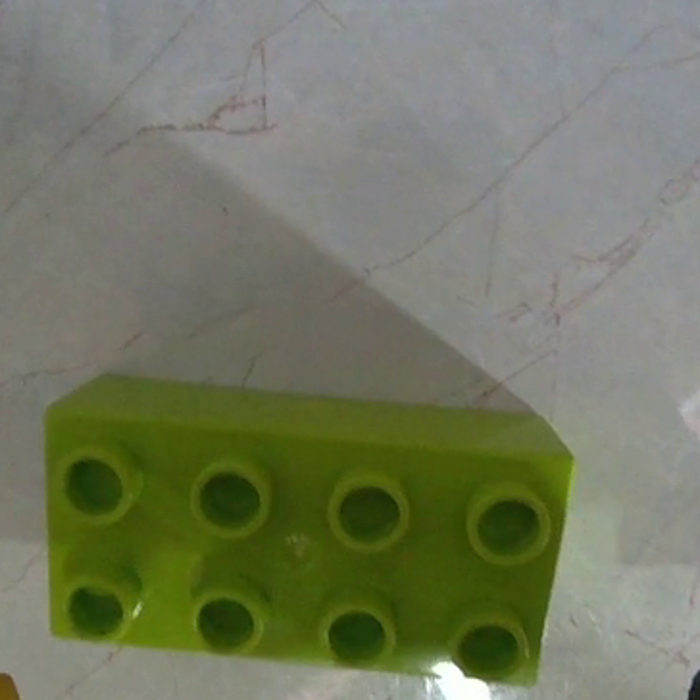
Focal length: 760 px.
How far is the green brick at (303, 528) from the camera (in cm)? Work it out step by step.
True span ≈ 6.3 cm
Edges: (46, 504), (557, 553)
Span in the image = √((557 - 46)² + (553 - 504)²) = 513 px
Distance = focal length · true span / span in the image = 760 · 6.3 / 513 = 9.3 cm
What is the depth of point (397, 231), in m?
0.101
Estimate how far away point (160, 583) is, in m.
0.094
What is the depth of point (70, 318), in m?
0.106
